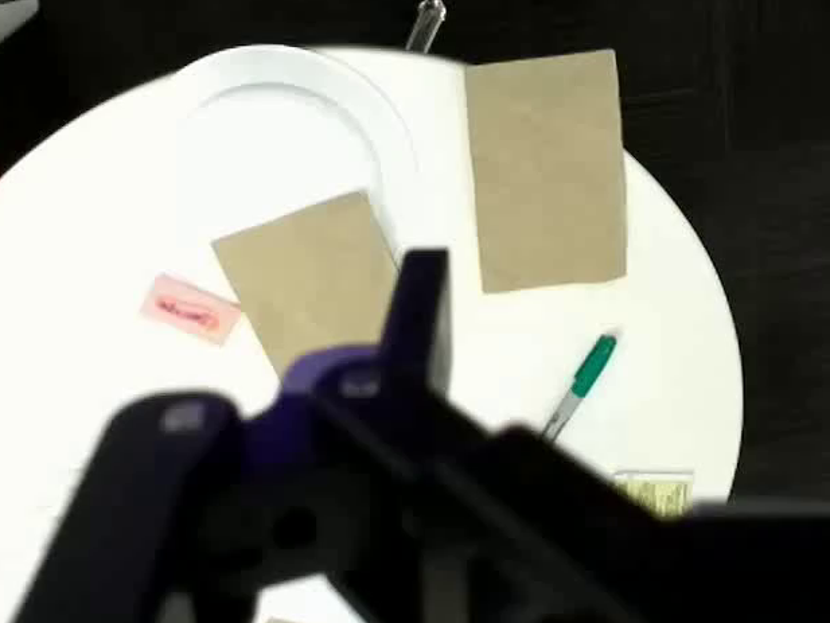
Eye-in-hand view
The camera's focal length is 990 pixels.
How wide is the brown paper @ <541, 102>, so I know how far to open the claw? Somewhere near 10.3 cm.
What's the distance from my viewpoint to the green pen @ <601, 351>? Roughly 72.5 cm from the viewpoint.
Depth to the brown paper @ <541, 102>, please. Looks like 66.0 cm.
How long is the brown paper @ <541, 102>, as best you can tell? Maybe 16.1 cm.
